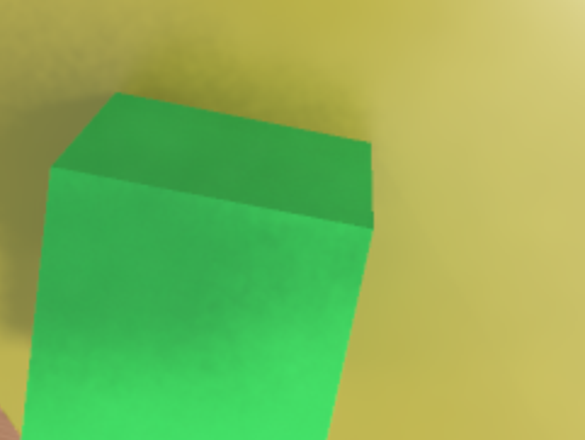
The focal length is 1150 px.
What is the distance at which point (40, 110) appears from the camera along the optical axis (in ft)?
0.73

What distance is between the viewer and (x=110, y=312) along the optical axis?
181mm

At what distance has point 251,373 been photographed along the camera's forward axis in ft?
0.60

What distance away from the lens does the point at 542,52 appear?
21.3cm

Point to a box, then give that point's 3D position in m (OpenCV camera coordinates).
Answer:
(309, 3), at (0.003, -0.039, 0.213)

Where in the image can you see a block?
(195, 290)
